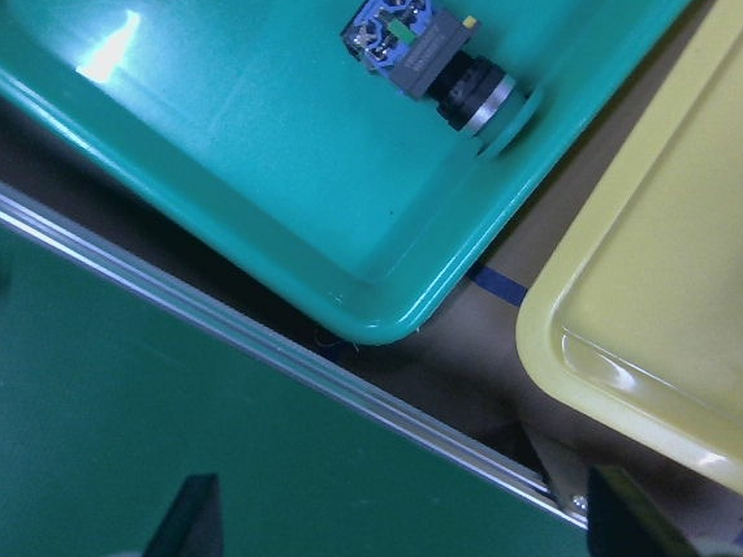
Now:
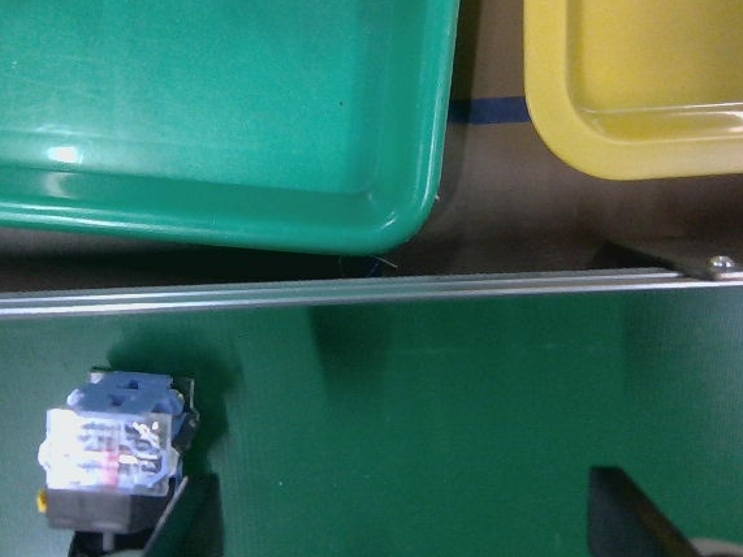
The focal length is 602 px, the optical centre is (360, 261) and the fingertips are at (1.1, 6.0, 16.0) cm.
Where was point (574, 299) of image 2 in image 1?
[450, 467]
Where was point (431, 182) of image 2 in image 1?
[420, 317]
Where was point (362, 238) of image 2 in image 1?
[345, 327]
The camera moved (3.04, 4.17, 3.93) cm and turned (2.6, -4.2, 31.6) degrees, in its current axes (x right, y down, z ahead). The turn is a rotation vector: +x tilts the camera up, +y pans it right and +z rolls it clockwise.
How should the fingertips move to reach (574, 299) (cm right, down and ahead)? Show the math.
Match in image 1: (450, 467)
Lens distortion: small
With the camera's turn undone = (450, 467) rotated by (-2.6, 4.2, -31.6) degrees = (601, 408)
Parallax in y = 408 - 299 = 109 px
Pixels from centre = 408 - 261 = 147 px
Depth = (focal length × move down - pixels from centre × move ahead) / parallax = (602 × 4.17 - 147 × 3.93) / 109 = (2510.34 - 577.71) / 109 = 1932.63 / 109 = 17.7 cm
Right of the camera = (x - centre x) × depth / focal length = (574 - 360) × 17.7 / 602 = 6.3 cm
Down from the camera = (y - centre y) × depth / focal length = (299 - 261) × 17.7 / 602 = 1.1 cm
Offset = (right, down, depth) - fingertips = (6.3, 1.1, 17.7) - (1.1, 6.0, 16.0) = (5.2, -4.9, 1.7) cm
If I closed now, would that point be between the fingertips? no
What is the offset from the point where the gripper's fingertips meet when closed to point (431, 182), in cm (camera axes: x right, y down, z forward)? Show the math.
Match in image 1: (420, 317)
Lens distortion: small
With the camera's turn undone = (420, 317) rotated by (-2.6, 4.2, -31.6) degrees = (491, 292)
Parallax in y = 292 - 182 = 110 px
Pixels from centre = 292 - 261 = 31 px
Depth = (focal length × move down - pixels from centre × move ahead) / parallax = (602 × 4.17 - 31 × 3.93) / 110 = (2510.34 - 121.83) / 110 = 2388.51 / 110 = 21.7 cm
Right of the camera = (x - centre x) × depth / focal length = (431 - 360) × 21.7 / 602 = 2.6 cm
Down from the camera = (y - centre y) × depth / focal length = (182 - 261) × 21.7 / 602 = -2.8 cm
Offset = (right, down, depth) - fingertips = (2.6, -2.8, 21.7) - (1.1, 6.0, 16.0) = (1.5, -8.8, 5.7) cm
If I closed now, would that point be between the fingertips? no
